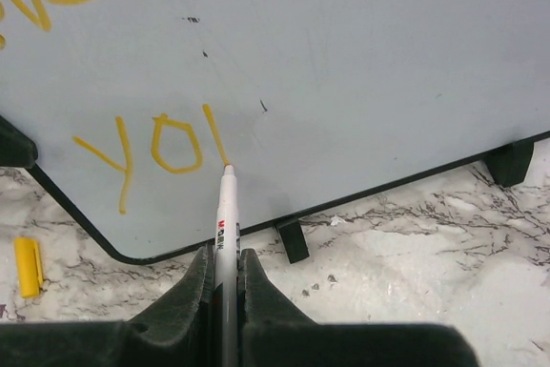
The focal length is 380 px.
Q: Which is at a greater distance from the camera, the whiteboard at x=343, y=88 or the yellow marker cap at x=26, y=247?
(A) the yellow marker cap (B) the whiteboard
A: (A)
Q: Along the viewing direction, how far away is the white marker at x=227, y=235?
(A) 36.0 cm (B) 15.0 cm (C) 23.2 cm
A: (B)
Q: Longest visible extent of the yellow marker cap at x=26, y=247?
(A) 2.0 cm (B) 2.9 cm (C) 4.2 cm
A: (C)
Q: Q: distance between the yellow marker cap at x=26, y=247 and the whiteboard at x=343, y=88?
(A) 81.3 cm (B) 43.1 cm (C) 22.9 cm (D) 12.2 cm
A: (C)
